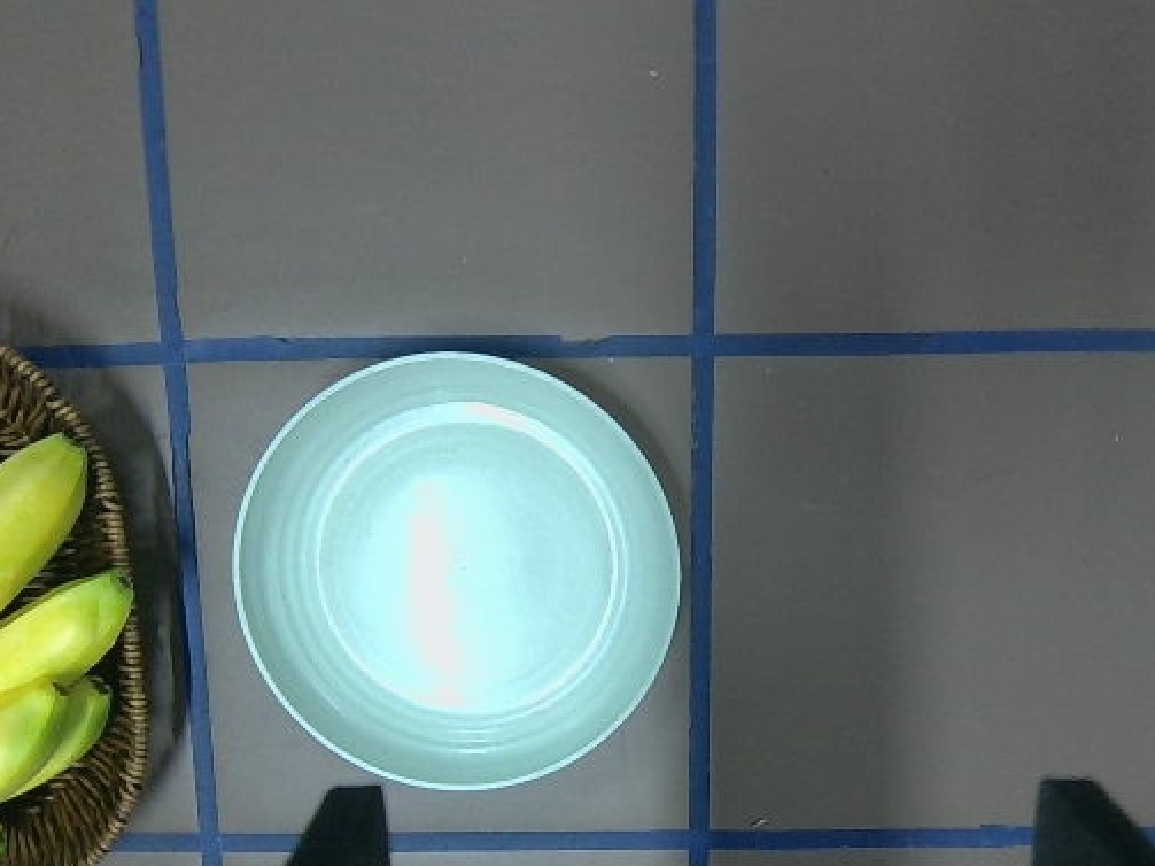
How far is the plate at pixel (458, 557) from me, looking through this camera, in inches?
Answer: 19.5 inches
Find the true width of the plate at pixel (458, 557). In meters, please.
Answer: 0.198 meters
